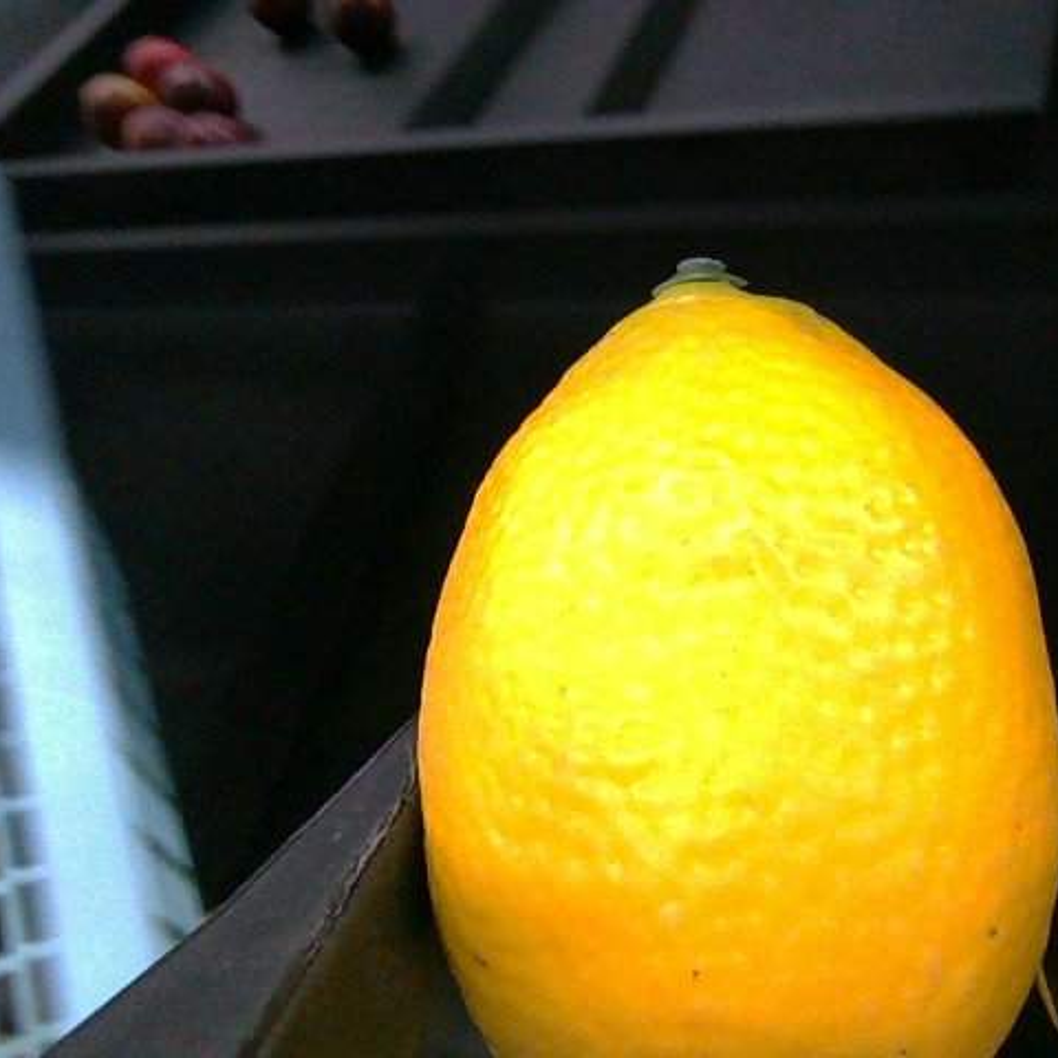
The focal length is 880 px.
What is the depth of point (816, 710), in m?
0.06
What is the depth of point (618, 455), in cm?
6.9
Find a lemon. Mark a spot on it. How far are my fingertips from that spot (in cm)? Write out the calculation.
Where the fingertips would meet: at (729, 737), depth: about 10.0 cm
Lemon: at (741, 706), depth: about 6.2 cm
Forward = object depth - fingertip depth = 6.2 - 10.0 = -3.8 cm
Right of the fingertips: about -0.2 cm
Down from the fingertips: about -1.1 cm
Total distance = sqrt(forward^2 + right^2 + down^2) = sqrt((-3.8)^2 + (-0.2)^2 + (-1.1)^2) = 4.0 cm
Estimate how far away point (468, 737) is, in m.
0.07
